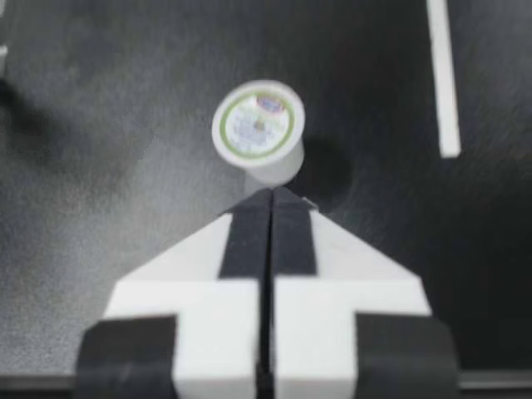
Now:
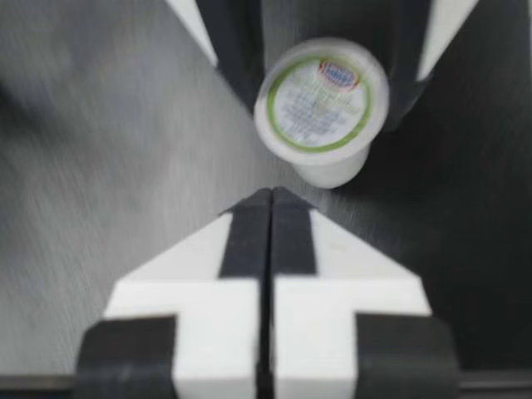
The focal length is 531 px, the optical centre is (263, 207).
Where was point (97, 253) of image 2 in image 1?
[87, 208]
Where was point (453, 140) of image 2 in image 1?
[380, 115]
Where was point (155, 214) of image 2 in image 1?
[139, 176]
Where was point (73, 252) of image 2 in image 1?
[66, 208]
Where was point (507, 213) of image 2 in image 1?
[421, 169]
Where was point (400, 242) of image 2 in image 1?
[336, 193]
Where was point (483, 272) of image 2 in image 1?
[401, 214]
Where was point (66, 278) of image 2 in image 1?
[59, 229]
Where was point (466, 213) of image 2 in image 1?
[389, 169]
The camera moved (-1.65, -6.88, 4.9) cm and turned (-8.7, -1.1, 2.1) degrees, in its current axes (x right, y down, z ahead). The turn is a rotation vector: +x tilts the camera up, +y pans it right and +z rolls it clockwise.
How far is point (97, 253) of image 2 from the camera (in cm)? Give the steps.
Match in image 1: (87, 208)
Lens distortion: small
With the camera's turn undone = (87, 208) rotated by (8.7, 1.1, -2.1) degrees = (95, 133)
Shift in y = 133 - 253 = -120 px
Pixels from centre = 133 - 207 = -74 px
Depth = (focal length · move down - pixels from centre · move ahead) / shift = (531 · (-6.88) - (-74) · 4.9) / (-120) = (-3653.28 - (-362.6)) / (-120) = -3290.68 / (-120) = 27.4 cm
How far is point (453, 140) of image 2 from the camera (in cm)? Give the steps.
Match in image 1: (380, 115)
Lens distortion: small
With the camera's turn undone = (380, 115) rotated by (8.7, 1.1, -2.1) degrees = (391, 24)
Shift in y = 24 - 140 = -116 px
Pixels from centre = 24 - 207 = -183 px
Depth = (focal length · move down - pixels from centre · move ahead) / shift = (531 · (-6.88) - (-183) · 4.9) / (-116) = (-3653.28 - (-896.7)) / (-116) = -2756.58 / (-116) = 23.8 cm
